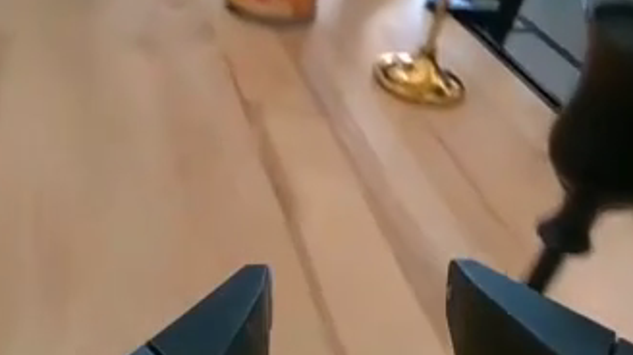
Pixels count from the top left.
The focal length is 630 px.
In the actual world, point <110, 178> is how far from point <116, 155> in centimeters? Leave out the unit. 2.0
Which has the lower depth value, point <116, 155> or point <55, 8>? point <116, 155>
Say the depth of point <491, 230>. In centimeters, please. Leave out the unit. 33.5
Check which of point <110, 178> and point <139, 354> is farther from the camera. point <110, 178>
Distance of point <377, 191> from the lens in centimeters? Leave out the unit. 34.5
